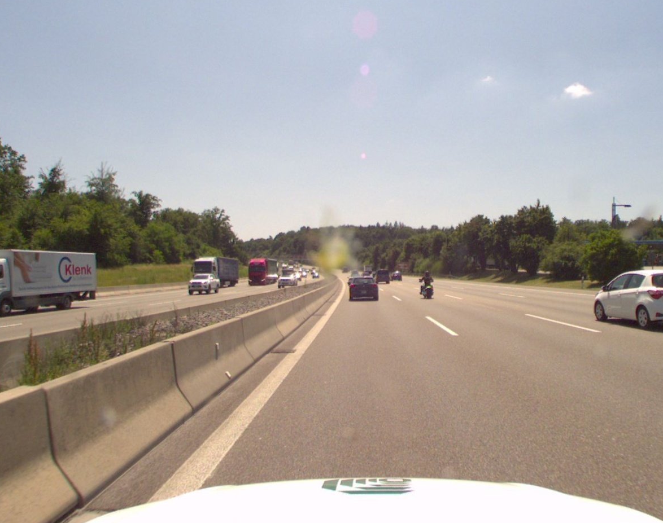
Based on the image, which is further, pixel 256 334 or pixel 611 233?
pixel 611 233

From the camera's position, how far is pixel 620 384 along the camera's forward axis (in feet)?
22.9

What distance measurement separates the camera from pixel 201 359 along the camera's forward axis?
7.16 metres

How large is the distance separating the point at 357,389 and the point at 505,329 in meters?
8.12

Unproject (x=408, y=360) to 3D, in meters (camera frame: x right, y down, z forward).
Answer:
(1.38, 1.73, 9.55)

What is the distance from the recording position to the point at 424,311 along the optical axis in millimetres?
22258

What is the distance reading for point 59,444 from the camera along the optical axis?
3869 millimetres

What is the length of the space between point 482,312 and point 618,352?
10.7 meters

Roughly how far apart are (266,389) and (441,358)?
358 cm

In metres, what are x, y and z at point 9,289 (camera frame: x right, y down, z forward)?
(-14.22, 1.25, 25.13)

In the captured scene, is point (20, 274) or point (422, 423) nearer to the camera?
point (422, 423)

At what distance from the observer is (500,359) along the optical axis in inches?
368

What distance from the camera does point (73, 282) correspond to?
3010 centimetres

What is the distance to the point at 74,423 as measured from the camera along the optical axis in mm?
4075

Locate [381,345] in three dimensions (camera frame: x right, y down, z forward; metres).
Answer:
(1.11, 1.79, 11.72)

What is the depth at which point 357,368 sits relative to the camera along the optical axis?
29.4 ft

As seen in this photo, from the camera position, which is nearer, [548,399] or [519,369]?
[548,399]

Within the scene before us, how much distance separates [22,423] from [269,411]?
120 inches

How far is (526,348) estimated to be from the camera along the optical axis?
1050 centimetres

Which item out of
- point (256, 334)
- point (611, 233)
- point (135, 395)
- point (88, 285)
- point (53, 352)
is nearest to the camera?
point (135, 395)

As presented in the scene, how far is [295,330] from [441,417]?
9557 mm

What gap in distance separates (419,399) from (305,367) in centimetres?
302

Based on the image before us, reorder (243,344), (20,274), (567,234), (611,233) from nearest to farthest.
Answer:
(243,344)
(20,274)
(611,233)
(567,234)
